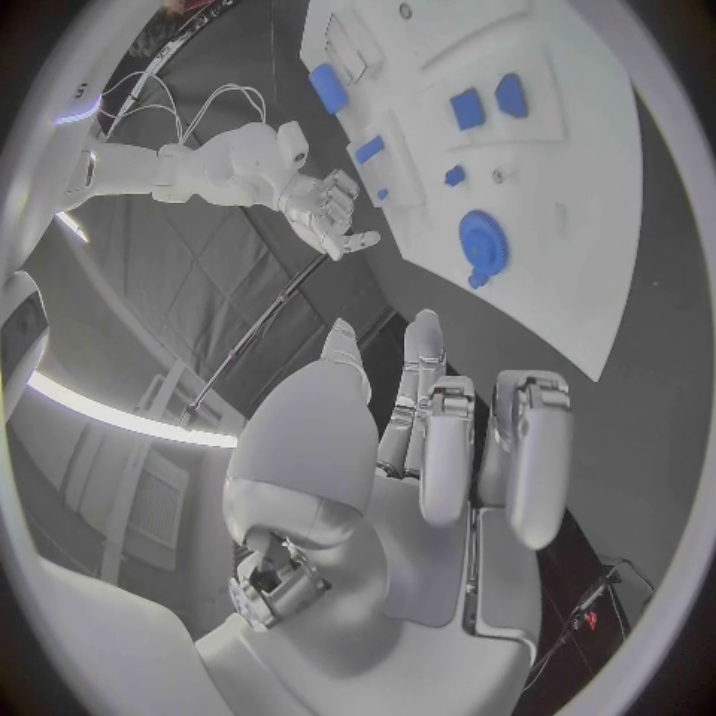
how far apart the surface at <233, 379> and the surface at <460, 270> The actual distance between the surface at <233, 379> and the surface at <460, 270> is close to 129.6 centimetres.
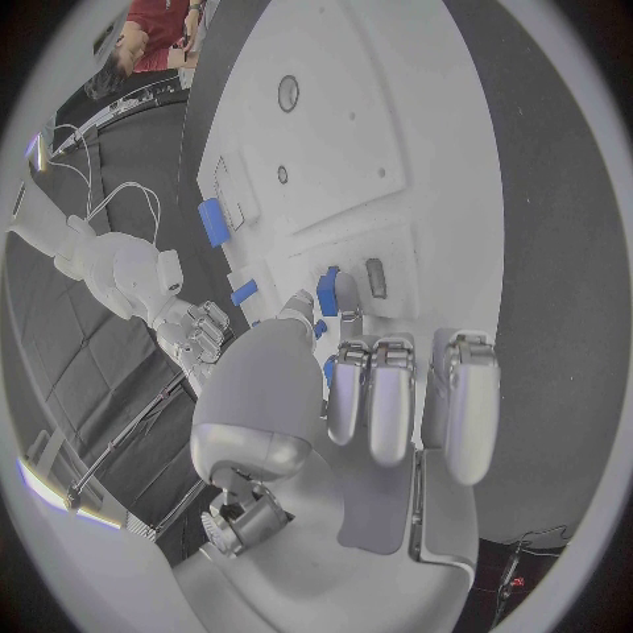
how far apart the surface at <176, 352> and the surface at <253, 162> The actual distance between the surface at <176, 352> and the surface at <253, 162> is close to 20.8 centimetres.
